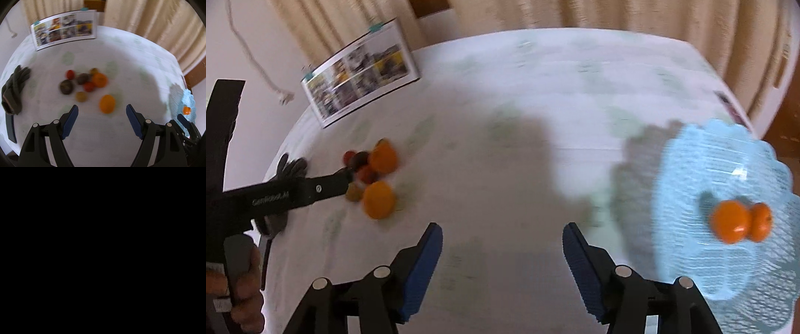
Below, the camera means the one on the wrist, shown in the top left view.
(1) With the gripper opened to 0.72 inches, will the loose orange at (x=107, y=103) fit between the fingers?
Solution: No
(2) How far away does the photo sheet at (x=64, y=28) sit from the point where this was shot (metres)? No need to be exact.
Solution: That's 0.24 metres.
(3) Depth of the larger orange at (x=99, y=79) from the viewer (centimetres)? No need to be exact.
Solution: Roughly 19 centimetres from the viewpoint.
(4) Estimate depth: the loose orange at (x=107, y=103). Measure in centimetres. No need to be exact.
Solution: Approximately 17 centimetres.
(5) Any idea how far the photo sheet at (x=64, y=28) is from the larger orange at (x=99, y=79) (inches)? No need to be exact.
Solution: About 11 inches, straight-line.
